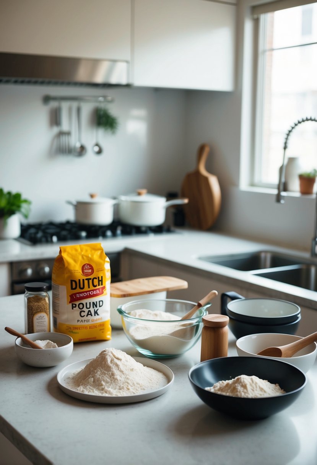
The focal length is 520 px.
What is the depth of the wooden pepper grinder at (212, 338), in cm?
112.8
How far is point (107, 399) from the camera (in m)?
1.020
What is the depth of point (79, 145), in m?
3.100
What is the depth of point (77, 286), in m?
1.292
